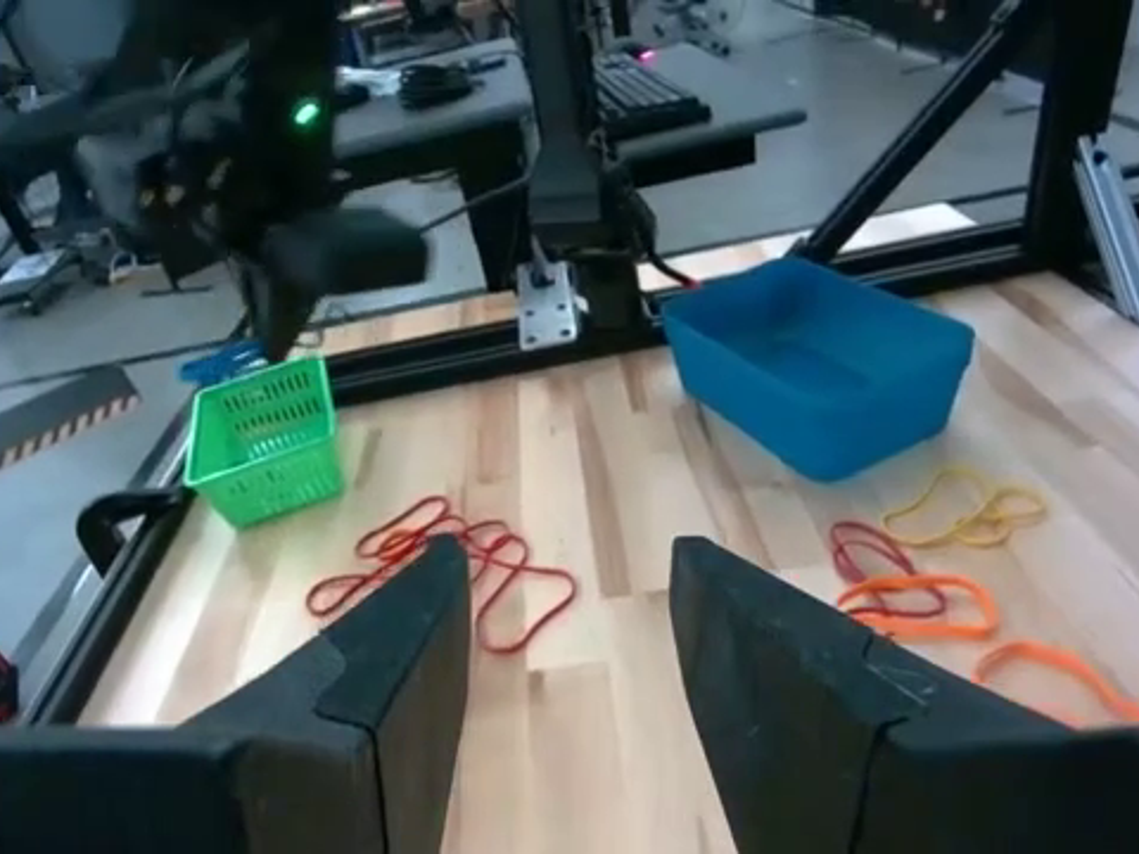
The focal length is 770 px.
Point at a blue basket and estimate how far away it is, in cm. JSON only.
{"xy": [824, 364], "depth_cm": 58.1}
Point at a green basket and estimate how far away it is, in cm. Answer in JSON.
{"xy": [262, 466], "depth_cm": 54.5}
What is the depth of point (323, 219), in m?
0.332
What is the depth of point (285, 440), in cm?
67.1
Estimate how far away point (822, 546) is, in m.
0.437
